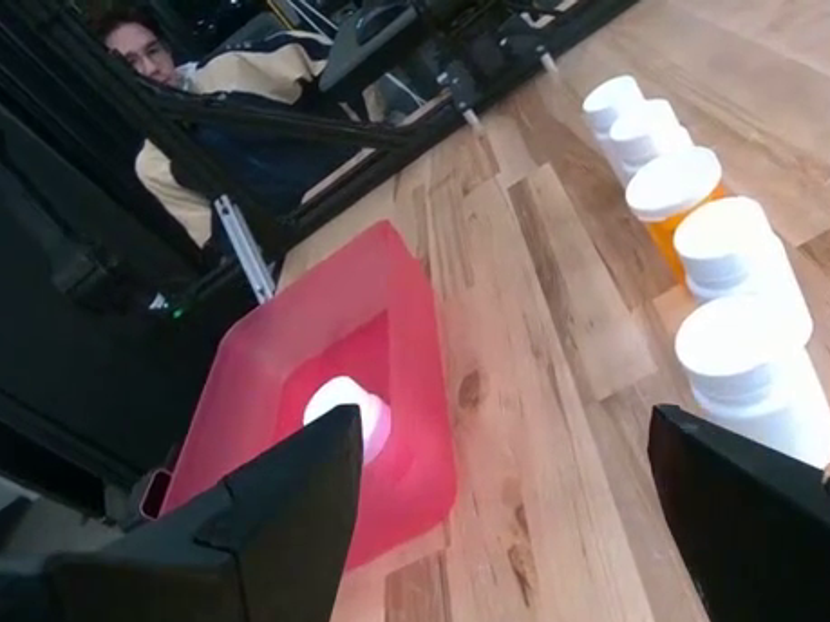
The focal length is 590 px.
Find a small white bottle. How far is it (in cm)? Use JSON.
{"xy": [727, 245], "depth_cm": 22.9}
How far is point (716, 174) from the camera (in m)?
0.272
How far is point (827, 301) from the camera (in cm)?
26.7
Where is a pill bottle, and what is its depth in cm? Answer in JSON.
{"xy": [648, 132], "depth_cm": 31.9}
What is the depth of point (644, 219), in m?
0.286
